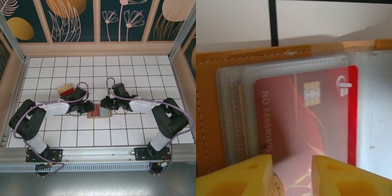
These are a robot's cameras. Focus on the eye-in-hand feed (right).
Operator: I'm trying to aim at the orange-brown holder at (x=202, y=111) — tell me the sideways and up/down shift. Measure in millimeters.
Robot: 35 mm left, 25 mm up
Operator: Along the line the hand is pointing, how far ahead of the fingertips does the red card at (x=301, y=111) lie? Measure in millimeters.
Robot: 16 mm
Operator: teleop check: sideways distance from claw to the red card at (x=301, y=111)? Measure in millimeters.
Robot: 4 mm right
